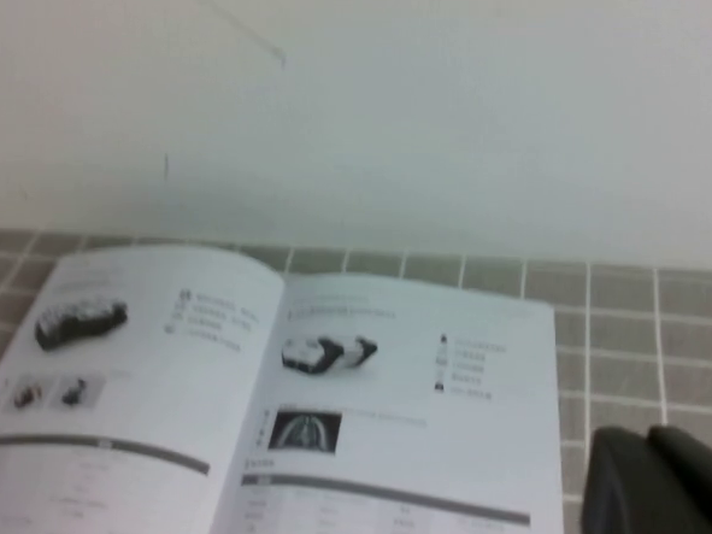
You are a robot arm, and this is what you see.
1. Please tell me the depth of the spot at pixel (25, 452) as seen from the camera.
19.6in
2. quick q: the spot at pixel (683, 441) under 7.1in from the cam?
yes
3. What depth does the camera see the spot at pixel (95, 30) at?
19.5in
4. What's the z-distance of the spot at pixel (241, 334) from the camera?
21.6in
